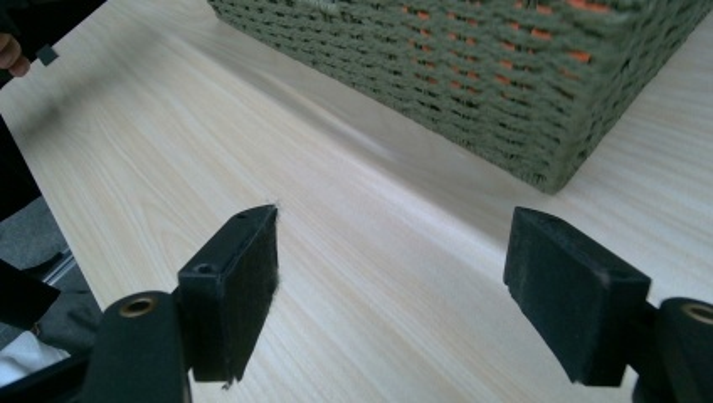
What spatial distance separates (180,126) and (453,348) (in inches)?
11.62

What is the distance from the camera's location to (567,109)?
0.152 metres

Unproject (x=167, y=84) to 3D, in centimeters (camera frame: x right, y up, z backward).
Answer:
(-19.3, 11.9, -37.2)

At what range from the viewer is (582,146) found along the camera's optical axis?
7.11 inches

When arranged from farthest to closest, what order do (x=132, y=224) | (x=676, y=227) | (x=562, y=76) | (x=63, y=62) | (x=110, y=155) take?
1. (x=63, y=62)
2. (x=110, y=155)
3. (x=132, y=224)
4. (x=676, y=227)
5. (x=562, y=76)

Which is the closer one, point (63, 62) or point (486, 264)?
point (486, 264)

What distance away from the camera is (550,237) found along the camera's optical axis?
8.2 centimetres

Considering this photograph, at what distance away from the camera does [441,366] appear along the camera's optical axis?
185 millimetres

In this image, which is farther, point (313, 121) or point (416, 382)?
point (313, 121)

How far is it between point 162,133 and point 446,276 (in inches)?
11.32

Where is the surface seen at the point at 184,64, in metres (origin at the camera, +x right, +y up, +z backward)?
(-0.179, 0.143, -0.379)

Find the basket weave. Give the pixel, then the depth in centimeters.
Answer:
[505,76], 16.2 centimeters

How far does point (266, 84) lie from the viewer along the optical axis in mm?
323

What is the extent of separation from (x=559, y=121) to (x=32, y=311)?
65.3 cm

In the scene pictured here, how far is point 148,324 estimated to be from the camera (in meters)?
0.061

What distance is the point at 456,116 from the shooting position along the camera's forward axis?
21.3 cm

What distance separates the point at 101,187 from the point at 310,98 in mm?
210

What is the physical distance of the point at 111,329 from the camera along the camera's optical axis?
60 mm
